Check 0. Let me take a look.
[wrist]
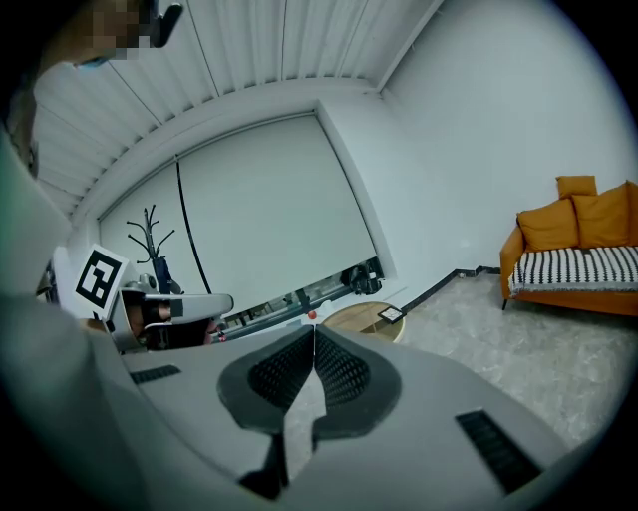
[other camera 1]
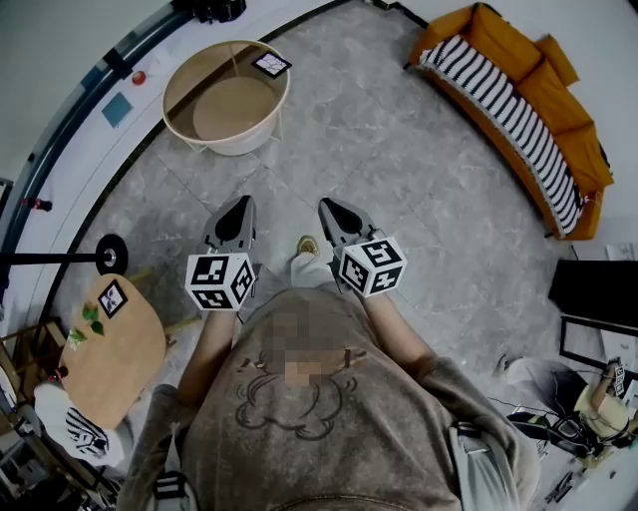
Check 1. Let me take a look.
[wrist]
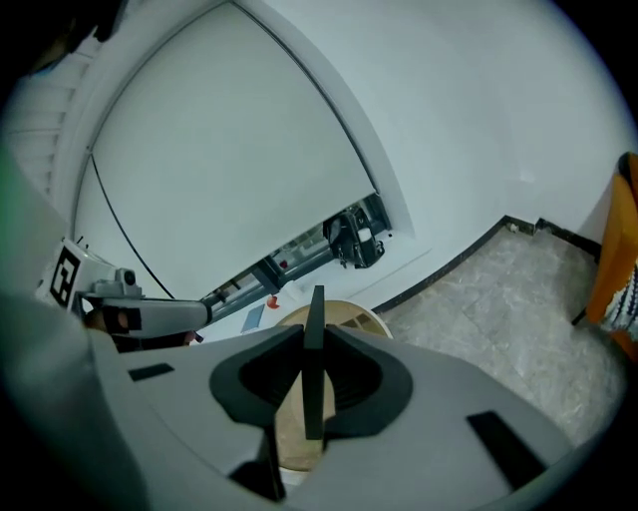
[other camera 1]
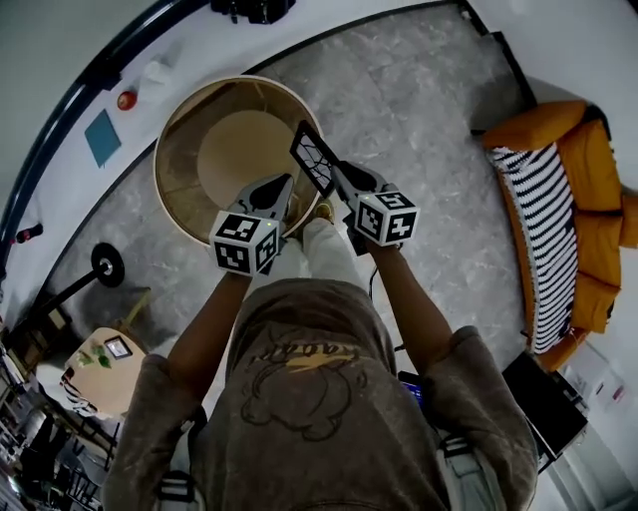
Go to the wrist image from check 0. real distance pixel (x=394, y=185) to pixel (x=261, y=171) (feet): 5
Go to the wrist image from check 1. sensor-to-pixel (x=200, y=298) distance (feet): 3
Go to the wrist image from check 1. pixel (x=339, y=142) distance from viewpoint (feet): 2
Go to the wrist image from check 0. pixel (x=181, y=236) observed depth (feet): 4
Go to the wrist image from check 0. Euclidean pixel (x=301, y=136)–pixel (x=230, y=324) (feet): 8
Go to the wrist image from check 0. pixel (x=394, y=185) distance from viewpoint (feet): 5
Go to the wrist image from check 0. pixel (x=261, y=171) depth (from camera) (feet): 5
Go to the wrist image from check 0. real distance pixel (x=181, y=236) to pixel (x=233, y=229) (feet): 2
